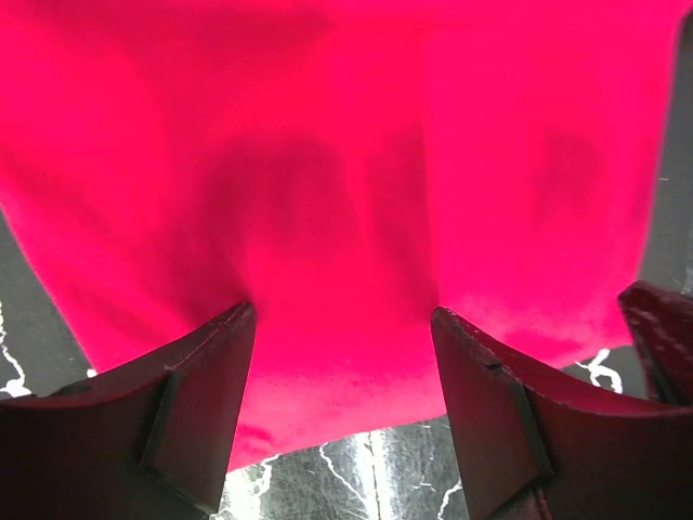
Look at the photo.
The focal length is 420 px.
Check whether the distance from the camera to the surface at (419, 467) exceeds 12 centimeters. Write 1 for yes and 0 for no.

1

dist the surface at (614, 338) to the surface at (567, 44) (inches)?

5.1 inches

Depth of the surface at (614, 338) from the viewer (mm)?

195 millimeters

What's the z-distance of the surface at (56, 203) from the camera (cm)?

13.4 centimeters

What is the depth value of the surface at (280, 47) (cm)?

12.9 centimeters

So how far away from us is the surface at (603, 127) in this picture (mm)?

156 millimeters

